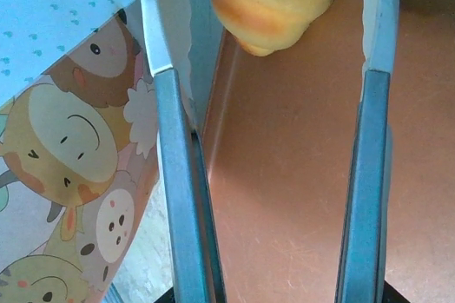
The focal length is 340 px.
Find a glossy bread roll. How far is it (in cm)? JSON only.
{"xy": [271, 7], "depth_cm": 15.0}
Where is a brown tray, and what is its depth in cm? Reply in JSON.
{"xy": [450, 189], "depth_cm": 13.3}
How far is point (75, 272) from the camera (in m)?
0.171
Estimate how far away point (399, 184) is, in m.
0.150
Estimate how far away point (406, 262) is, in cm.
15.4
